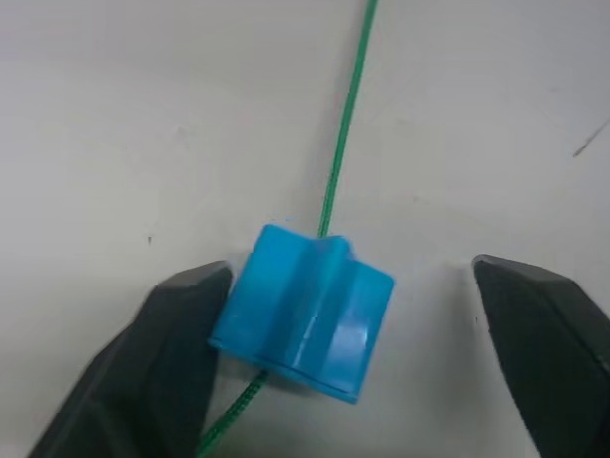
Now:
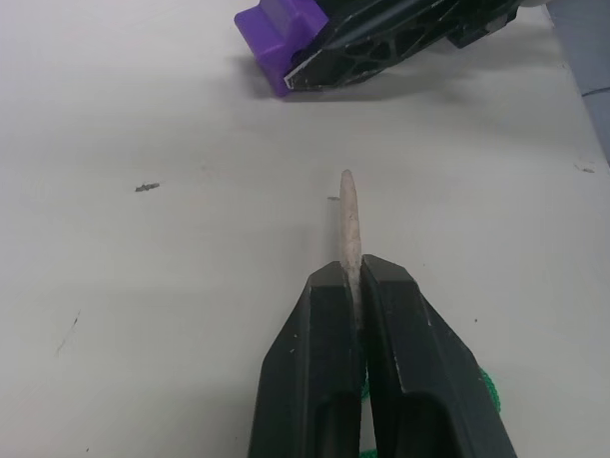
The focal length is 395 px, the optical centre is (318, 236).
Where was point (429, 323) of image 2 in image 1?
on the gripper
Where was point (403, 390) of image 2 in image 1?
on the gripper
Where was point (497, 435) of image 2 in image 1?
on the gripper
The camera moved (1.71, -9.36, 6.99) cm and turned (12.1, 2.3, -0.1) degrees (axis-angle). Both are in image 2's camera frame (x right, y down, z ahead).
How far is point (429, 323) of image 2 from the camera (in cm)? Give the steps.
Same point in image 1: it moves with the camera, so can't triangulate
Depth by eye ~ 6.8 cm
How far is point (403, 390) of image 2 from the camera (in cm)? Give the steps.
Same point in image 1: it moves with the camera, so can't triangulate
Depth by eye ~ 5.8 cm
